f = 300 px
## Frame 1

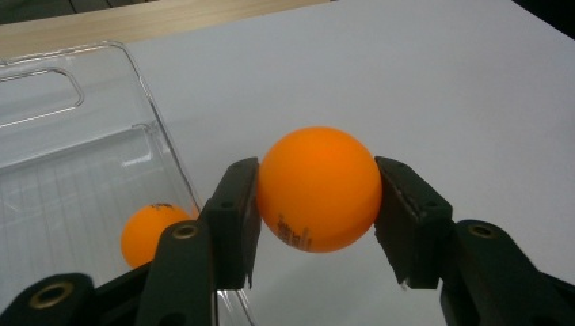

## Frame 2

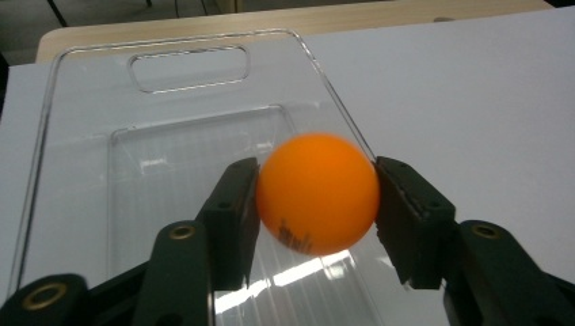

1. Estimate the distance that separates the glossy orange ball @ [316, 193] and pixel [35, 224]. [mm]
218
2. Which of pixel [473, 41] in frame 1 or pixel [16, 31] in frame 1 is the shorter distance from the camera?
pixel [16, 31] in frame 1
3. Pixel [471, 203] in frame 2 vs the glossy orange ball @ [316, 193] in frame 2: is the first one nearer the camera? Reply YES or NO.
NO
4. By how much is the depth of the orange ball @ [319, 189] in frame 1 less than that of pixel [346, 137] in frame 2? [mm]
200
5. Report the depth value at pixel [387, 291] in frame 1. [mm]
197
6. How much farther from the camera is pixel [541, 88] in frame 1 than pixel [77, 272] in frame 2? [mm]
162
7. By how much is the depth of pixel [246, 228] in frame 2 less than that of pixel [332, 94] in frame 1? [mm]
216
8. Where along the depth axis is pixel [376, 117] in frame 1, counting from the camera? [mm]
284
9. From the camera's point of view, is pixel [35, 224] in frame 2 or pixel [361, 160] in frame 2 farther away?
pixel [35, 224] in frame 2
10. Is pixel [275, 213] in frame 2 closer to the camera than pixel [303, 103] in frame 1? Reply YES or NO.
YES
